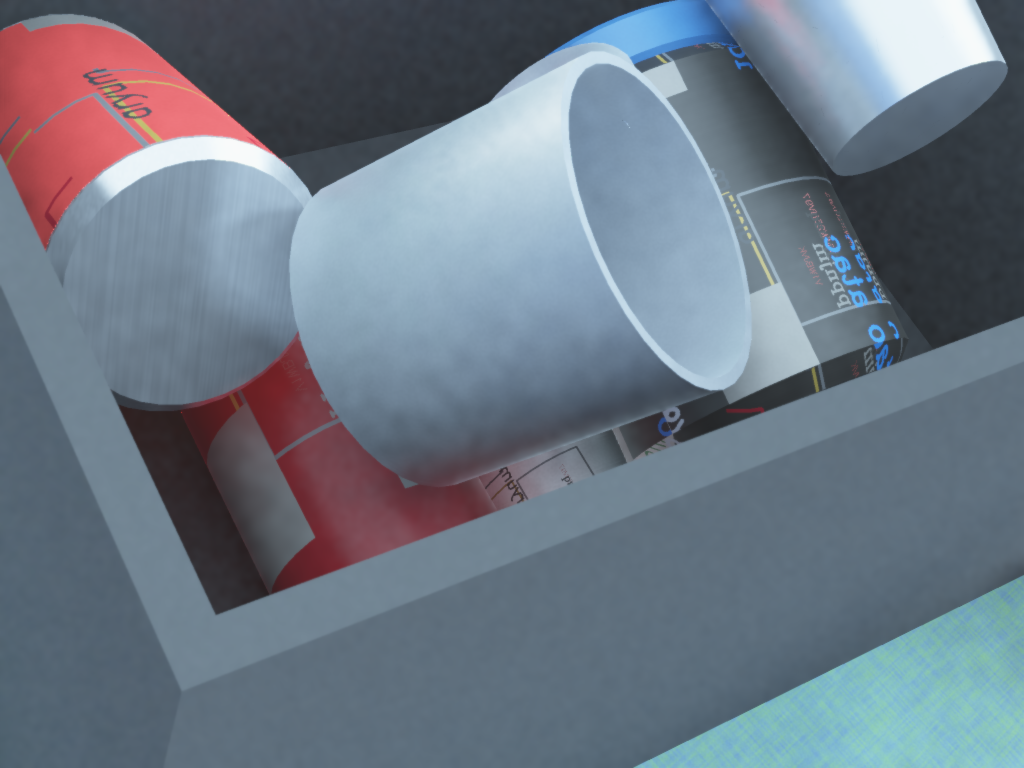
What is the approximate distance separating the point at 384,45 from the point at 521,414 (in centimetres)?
22.3

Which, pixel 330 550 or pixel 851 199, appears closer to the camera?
pixel 330 550

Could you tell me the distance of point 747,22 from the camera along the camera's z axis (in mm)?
396

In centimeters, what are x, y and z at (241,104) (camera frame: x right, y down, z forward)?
(-9.3, -9.6, 50.6)

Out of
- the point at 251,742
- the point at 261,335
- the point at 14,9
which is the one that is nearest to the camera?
the point at 251,742

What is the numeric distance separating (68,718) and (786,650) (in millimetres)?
207

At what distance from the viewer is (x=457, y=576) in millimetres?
216

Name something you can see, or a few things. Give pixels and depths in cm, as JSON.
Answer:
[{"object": "mug", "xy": [512, 281], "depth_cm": 32.0}]

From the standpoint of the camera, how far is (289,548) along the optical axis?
1.308 ft

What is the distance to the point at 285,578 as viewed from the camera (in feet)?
1.315

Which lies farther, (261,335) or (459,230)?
(261,335)

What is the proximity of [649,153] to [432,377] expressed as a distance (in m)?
0.090

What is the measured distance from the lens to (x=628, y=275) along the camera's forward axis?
1.296ft

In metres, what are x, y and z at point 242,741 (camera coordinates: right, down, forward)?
(-0.041, 0.055, 0.227)

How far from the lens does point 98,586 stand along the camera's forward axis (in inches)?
8.75

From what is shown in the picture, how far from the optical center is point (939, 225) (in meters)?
0.559

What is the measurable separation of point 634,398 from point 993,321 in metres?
0.264

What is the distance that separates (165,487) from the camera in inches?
17.90
